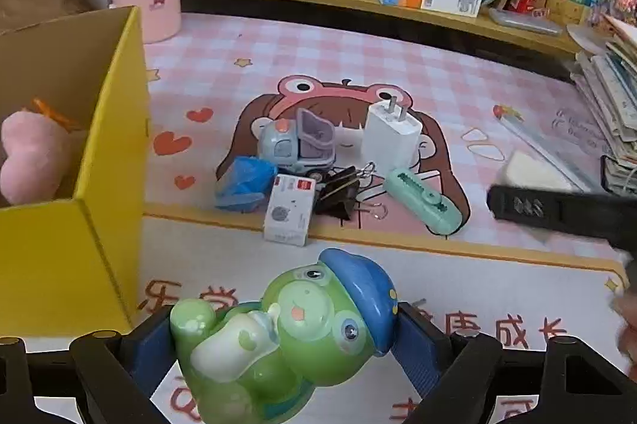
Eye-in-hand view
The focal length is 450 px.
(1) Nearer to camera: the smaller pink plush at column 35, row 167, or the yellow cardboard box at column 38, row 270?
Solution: the yellow cardboard box
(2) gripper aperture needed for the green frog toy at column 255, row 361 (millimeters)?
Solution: 37 mm
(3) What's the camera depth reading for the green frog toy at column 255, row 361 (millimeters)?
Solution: 121 mm
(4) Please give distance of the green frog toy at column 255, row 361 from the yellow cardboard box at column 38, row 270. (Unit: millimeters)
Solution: 134 mm
